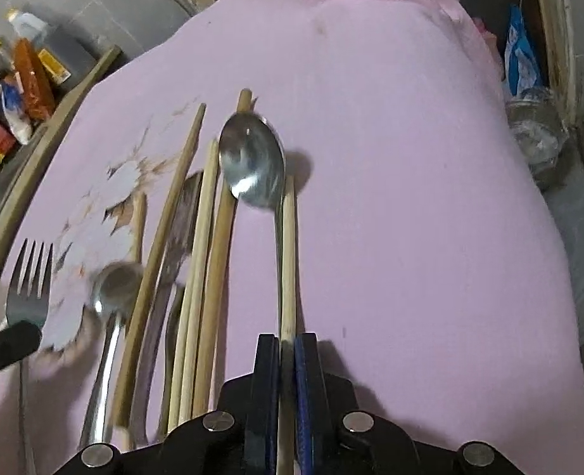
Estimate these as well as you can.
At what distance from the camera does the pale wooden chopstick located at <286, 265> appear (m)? Looks like 0.149 meters.
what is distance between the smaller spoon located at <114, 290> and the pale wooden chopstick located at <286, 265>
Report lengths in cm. About 10.5 centimeters apart.
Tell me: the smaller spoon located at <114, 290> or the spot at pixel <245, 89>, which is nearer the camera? Going with the smaller spoon located at <114, 290>.
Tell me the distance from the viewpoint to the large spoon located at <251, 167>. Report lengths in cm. I'd estimate 16.5 centimeters.
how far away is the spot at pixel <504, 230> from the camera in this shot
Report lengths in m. The depth is 0.120 meters.
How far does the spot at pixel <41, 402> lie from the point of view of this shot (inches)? Its depth is about 7.8 inches.
